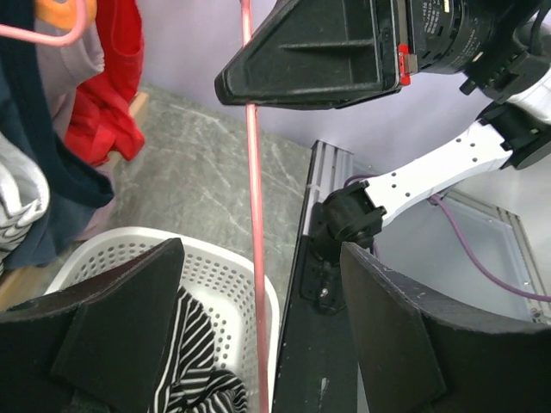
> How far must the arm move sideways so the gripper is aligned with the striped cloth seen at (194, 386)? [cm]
7.2cm to the left
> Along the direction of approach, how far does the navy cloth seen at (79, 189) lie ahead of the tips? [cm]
11.1cm
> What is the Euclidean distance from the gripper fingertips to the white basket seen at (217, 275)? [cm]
30.7cm
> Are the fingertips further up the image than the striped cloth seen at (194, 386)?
yes
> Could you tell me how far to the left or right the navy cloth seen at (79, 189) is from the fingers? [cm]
16.3cm to the left
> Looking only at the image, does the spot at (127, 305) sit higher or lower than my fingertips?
lower
